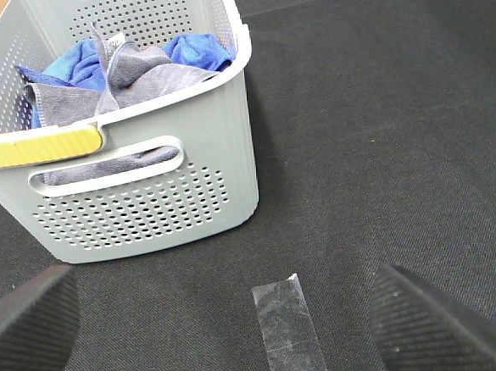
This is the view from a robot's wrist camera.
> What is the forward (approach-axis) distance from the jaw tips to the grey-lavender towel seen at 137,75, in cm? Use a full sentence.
The forward offset of the grey-lavender towel seen at 137,75 from the gripper's fingertips along the gripper's axis is 37.1 cm.
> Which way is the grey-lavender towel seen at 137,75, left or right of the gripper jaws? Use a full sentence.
Relative to my fingers, the grey-lavender towel seen at 137,75 is on my left.
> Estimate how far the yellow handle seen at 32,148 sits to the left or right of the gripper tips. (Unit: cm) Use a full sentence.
The left/right gap between the gripper fingers and the yellow handle seen at 32,148 measures 13.0 cm to the left.
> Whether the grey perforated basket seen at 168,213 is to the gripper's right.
no
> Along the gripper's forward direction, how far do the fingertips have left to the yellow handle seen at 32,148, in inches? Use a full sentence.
The approach depth from the fingertips to the yellow handle seen at 32,148 is about 7.1 in.
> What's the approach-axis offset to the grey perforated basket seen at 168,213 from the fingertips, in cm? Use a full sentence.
Counting only the direction the gripper points, the grey perforated basket seen at 168,213 is ahead of the jaw tips by 24.9 cm.
